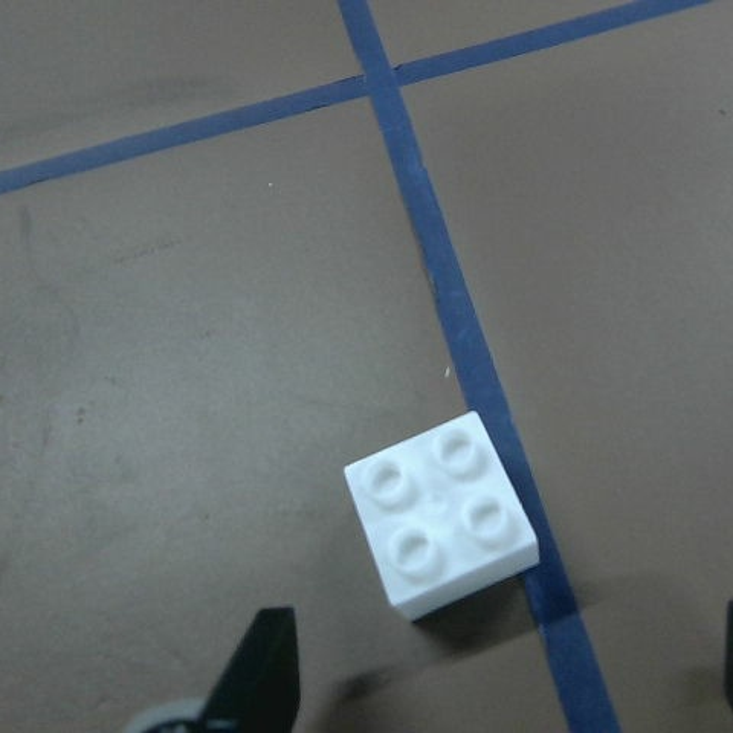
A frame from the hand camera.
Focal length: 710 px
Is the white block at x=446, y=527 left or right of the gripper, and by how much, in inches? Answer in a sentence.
Compared with the fingertips, the white block at x=446, y=527 sits off to the side by 0.5 in to the left.

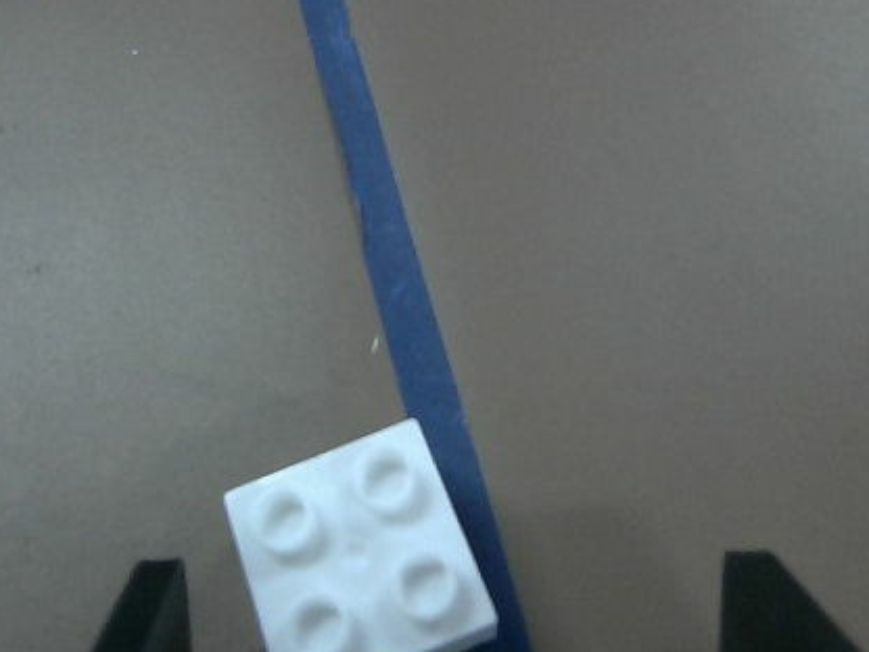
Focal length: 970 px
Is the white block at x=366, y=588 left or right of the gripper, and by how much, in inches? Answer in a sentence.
Compared with the fingertips, the white block at x=366, y=588 sits off to the side by 0.5 in to the left.

